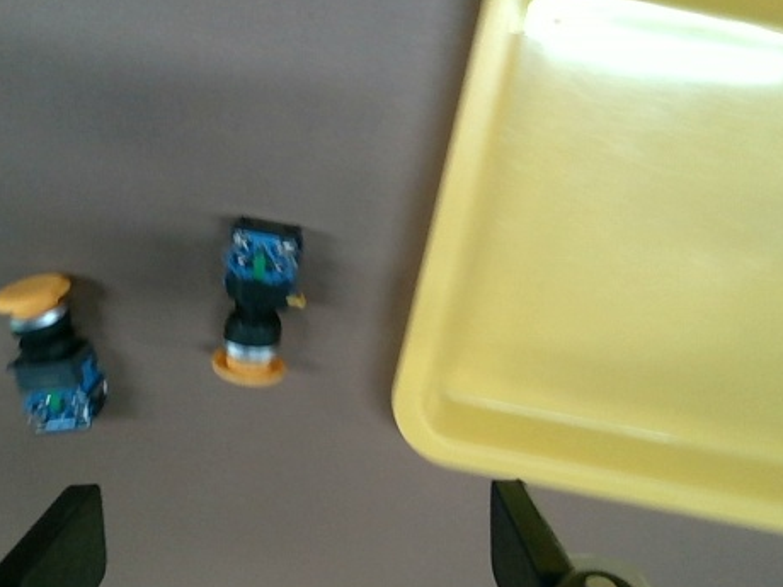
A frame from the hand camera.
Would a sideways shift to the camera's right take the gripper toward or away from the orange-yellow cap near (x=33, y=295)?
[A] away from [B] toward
A
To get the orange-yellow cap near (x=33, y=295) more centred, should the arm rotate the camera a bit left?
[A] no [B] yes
B
